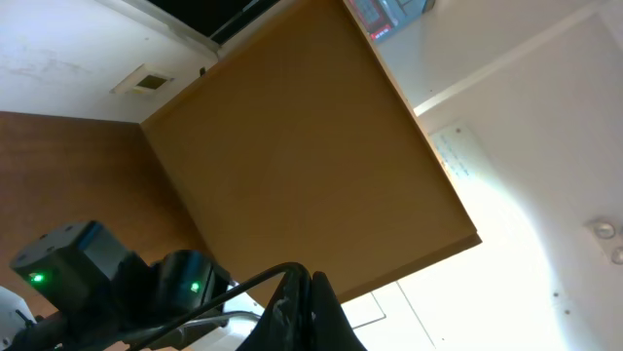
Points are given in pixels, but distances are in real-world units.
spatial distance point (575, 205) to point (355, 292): 216 centimeters
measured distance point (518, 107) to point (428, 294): 158 centimeters
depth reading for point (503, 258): 241 centimeters
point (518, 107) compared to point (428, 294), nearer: point (518, 107)
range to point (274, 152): 100 centimeters
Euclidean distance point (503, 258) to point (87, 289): 276 centimeters
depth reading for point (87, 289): 27 centimeters
